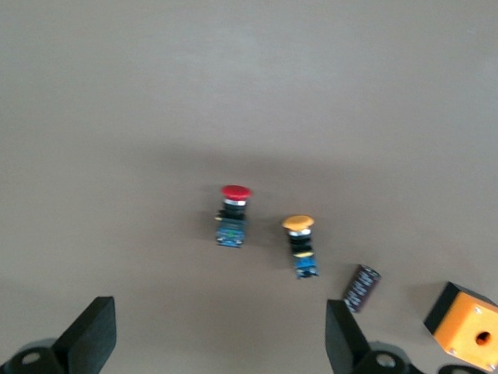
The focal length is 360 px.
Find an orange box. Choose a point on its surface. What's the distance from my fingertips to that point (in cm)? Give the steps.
Where the fingertips would meet: pixel (223, 308), depth ≈ 16.4 cm
Orange box: pixel (472, 327), depth ≈ 46.6 cm
Forward = object depth - fingertip depth = 46.6 - 16.4 = 30.2 cm
Right of the fingertips ≈ 30.5 cm
Down from the fingertips ≈ 13.6 cm
Total distance = √(forward² + right² + down²) = √(30.2² + 30.5² + 13.6²) = 45.0 cm
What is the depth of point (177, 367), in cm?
54.9
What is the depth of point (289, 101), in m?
0.467
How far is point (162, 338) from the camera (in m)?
0.539
